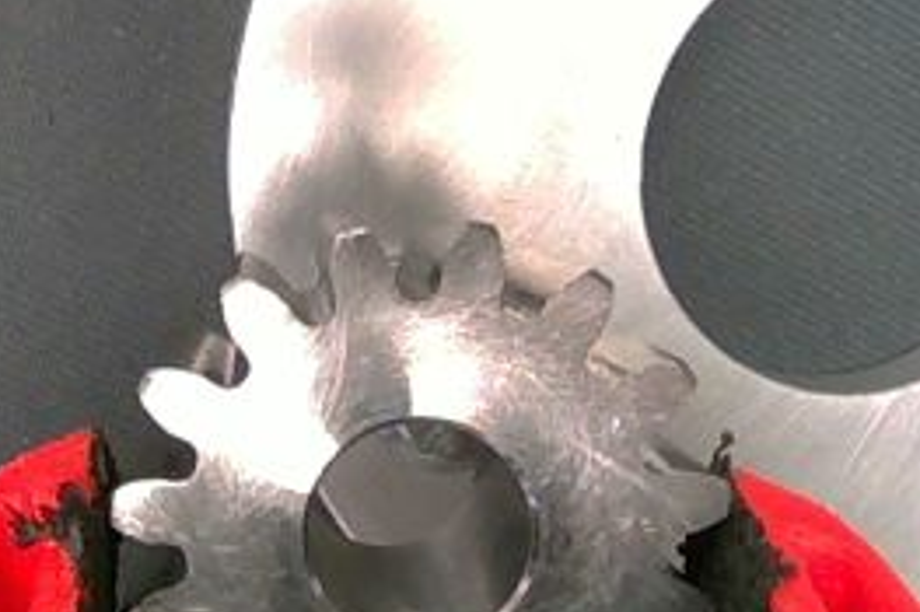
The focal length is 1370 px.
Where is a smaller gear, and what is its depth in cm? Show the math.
Location: (425, 522)
Edge pixels: (158, 479), (684, 581)
Apparent span = √((684 − 158)² + (581 − 479)²) = 536 px
Actual span ≈ 3.5 cm
Distance = focal length × actual span / apparent span = 1370 × 3.5 / 536 = 8.9 cm
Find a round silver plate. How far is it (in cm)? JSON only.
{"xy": [533, 15], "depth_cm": 14.3}
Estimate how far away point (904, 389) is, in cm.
15.4
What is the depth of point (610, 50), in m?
0.145
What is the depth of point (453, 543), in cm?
9.2
